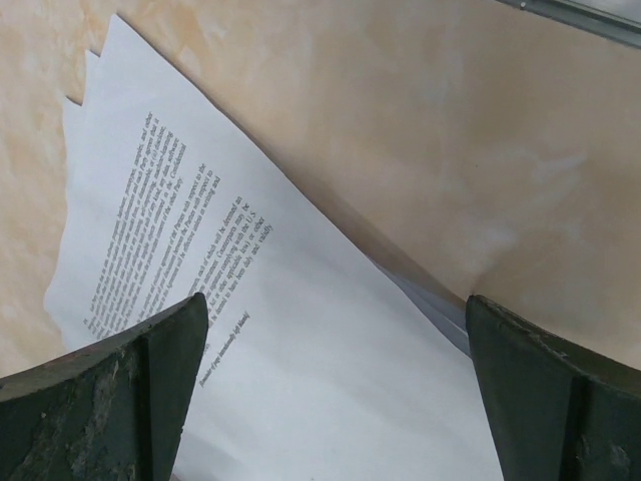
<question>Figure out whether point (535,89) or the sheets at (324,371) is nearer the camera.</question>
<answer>Looks like point (535,89).</answer>
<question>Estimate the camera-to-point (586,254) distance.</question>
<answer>Depth: 12.4 centimeters.</answer>
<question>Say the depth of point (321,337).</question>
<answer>18.9 centimeters or so.</answer>
